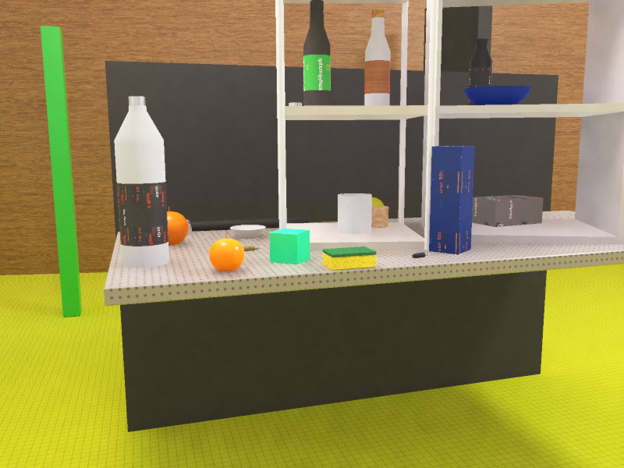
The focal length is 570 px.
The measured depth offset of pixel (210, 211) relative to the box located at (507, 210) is 0.22 meters.
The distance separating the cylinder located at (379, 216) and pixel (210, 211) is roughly 0.52 meters.
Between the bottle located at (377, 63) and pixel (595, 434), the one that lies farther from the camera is pixel (595, 434).
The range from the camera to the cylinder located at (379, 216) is 1.41 meters.
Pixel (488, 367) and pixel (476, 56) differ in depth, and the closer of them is pixel (476, 56).
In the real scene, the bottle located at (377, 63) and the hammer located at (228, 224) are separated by 0.55 meters, point to point.
